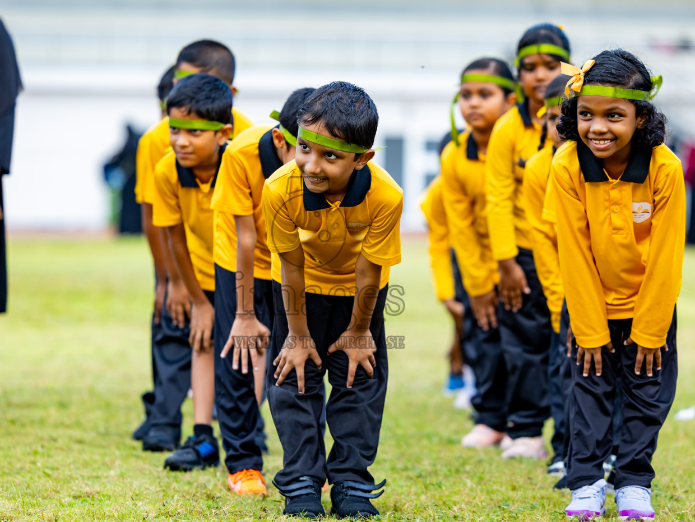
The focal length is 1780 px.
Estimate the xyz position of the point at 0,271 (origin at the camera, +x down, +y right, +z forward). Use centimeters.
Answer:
(5, -159, 812)

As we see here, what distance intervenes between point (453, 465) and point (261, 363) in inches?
32.9

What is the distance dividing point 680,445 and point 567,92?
7.65 feet

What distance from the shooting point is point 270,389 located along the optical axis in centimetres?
560

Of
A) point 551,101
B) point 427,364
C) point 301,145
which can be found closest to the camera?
point 301,145

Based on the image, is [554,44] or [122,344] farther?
[122,344]

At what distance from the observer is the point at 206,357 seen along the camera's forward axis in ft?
22.8

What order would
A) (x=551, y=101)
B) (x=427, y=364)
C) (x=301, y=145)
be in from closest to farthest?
(x=301, y=145) < (x=551, y=101) < (x=427, y=364)

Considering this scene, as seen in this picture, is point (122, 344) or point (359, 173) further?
point (122, 344)

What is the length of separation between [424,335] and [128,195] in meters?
18.6

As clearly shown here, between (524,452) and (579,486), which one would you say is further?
(524,452)

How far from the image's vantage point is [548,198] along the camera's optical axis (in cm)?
615

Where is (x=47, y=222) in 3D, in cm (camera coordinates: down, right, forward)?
(-88, -686, 4049)

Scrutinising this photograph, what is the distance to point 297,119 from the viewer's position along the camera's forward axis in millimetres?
5479

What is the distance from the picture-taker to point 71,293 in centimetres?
1733

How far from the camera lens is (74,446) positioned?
6.94 metres

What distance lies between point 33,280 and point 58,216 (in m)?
21.7

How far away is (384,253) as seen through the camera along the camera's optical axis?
525 centimetres

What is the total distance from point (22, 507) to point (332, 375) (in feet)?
3.46

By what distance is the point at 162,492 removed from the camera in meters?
5.73

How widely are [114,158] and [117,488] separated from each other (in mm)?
28927

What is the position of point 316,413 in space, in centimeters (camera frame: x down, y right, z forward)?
(48, -10, 560)

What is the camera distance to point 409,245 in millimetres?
31007
